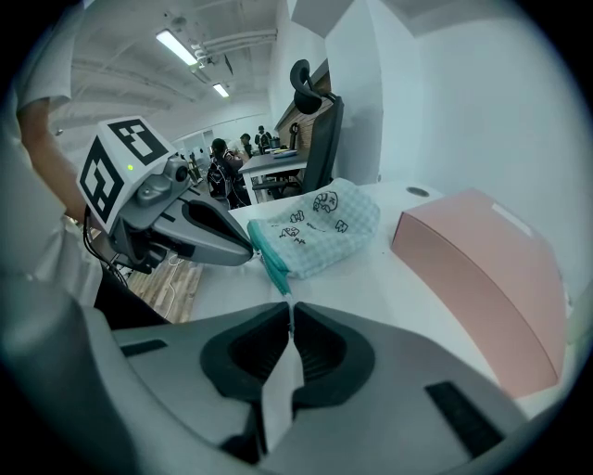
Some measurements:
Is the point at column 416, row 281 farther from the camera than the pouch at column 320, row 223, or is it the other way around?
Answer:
The pouch at column 320, row 223, it's more distant.
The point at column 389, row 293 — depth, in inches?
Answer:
Somewhere near 4.9 in.
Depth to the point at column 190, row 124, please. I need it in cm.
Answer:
355.7 cm or so.
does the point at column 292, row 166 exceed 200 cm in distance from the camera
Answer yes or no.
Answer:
No
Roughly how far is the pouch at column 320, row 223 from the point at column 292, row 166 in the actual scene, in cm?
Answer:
My estimate is 96.6 cm.
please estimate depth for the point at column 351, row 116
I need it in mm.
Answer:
Around 477 mm.
